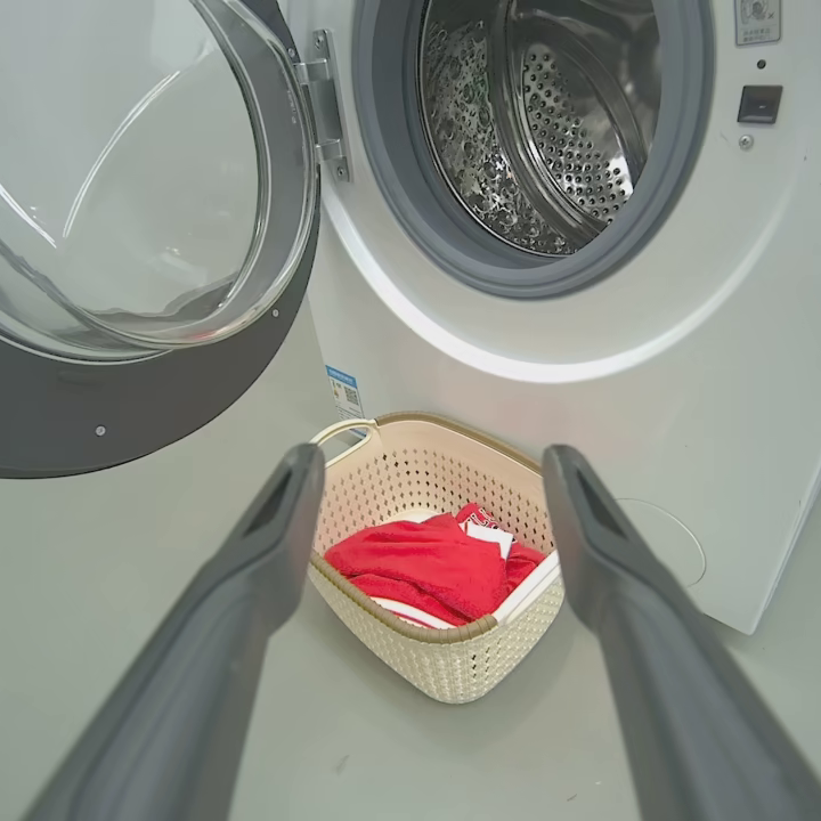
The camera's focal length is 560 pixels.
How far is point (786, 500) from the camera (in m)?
0.434
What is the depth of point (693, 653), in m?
0.070
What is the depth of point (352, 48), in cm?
48.1
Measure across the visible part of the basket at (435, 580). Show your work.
Real span ≈ 29.4 cm
Edges: (433, 698), (440, 418)
Span in the image = √((440 − 433)² + (698 − 418)²) = 280 px
